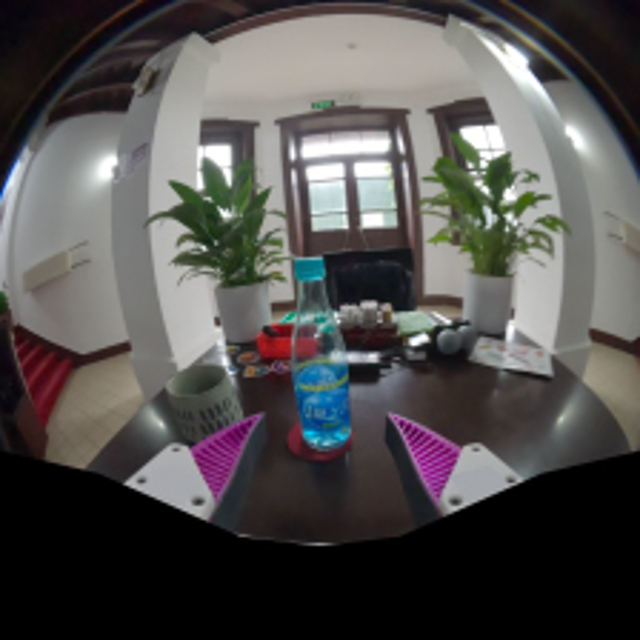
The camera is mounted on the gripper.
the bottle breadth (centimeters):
6
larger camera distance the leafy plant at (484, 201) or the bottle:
leafy plant
